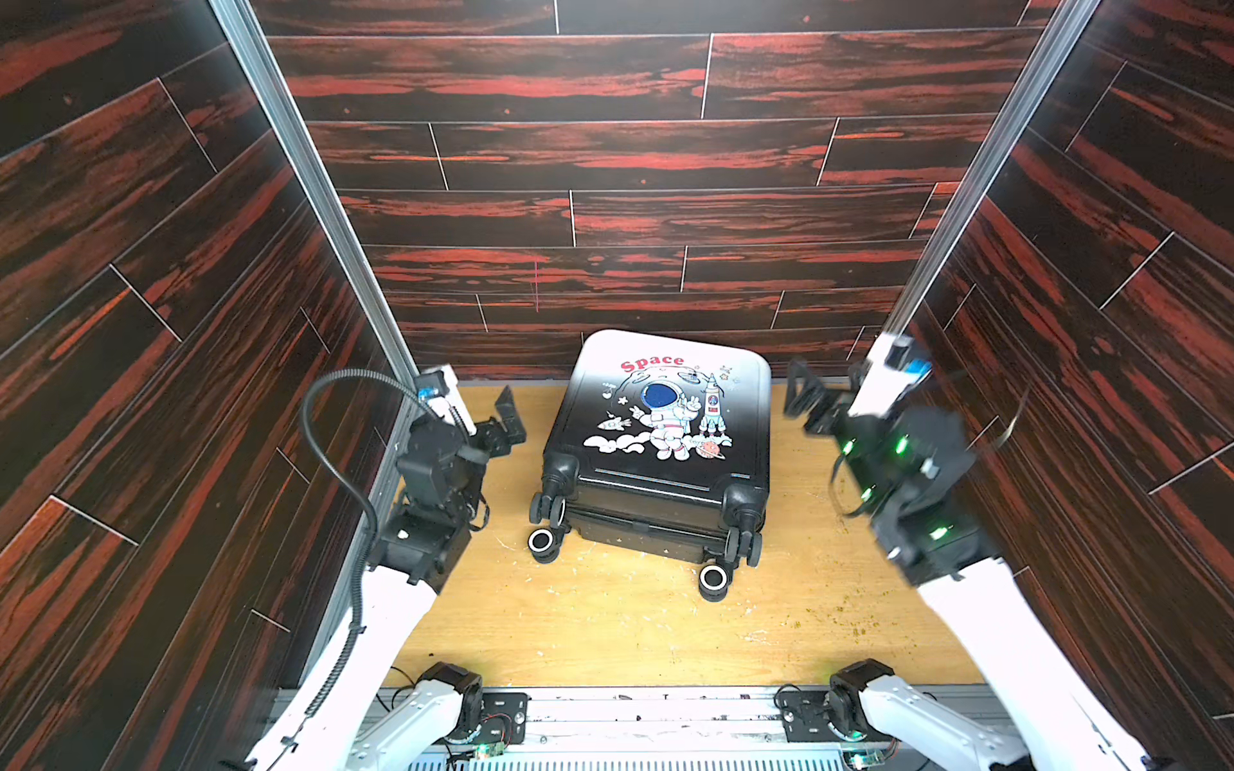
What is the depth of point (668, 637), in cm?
84.0
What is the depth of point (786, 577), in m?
0.903
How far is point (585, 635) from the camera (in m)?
0.841
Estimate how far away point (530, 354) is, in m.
1.182
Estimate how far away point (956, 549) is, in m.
0.458
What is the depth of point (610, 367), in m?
0.935
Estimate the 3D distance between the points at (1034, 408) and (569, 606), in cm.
83.9
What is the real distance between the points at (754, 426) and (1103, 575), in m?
0.506
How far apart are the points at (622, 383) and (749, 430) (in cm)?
25.3
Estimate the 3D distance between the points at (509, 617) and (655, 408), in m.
0.467
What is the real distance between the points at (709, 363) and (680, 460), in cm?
25.1
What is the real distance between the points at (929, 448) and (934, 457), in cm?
0.9
